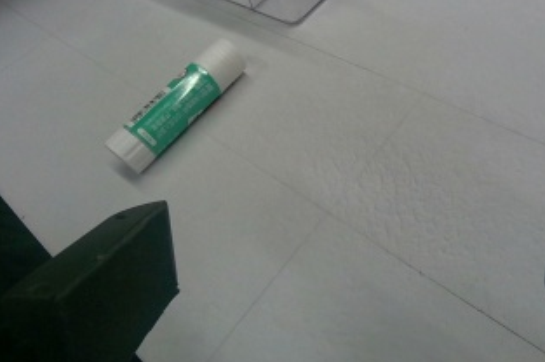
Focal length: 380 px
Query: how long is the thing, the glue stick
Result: about 97 mm
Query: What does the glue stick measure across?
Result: about 24 mm
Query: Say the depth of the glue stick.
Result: about 221 mm
